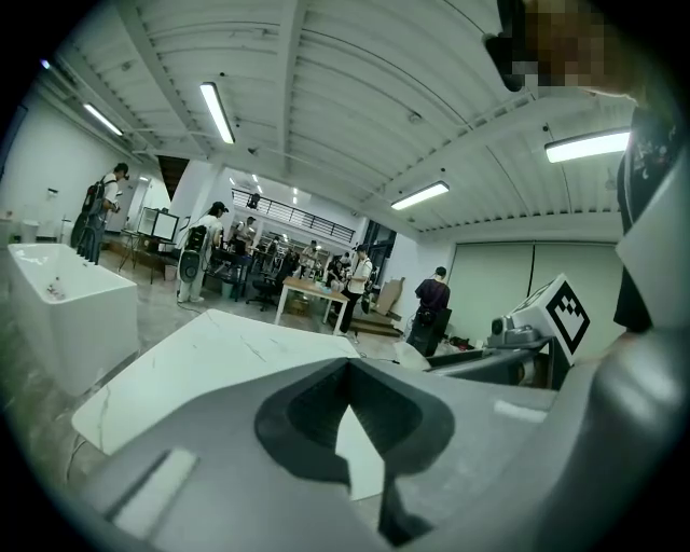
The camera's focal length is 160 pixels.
(1) What depth does the camera see the spot at pixel 423,341 at (feet)?
Solution: 7.5 feet
(2) Relative to the camera, is the spot at pixel 286,193 nearer than the spot at pixel 308,149? (Y/N)
Solution: N
(3) What's the distance to the spot at pixel 472,309 from the camera position (feet)?
Solution: 8.8 feet
